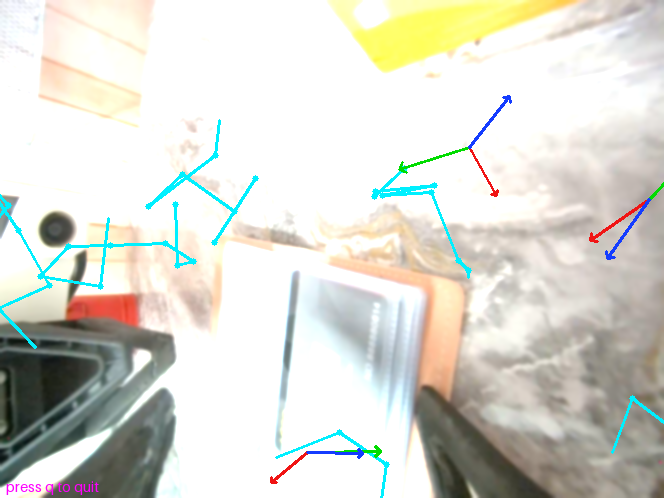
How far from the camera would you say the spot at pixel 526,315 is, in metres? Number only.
0.090
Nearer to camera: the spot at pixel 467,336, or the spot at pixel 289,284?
spot at pixel 467,336
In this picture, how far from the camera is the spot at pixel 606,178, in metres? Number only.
0.081
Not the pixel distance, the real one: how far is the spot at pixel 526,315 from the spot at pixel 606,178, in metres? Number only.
0.038
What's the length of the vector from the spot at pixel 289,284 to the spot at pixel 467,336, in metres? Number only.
0.078
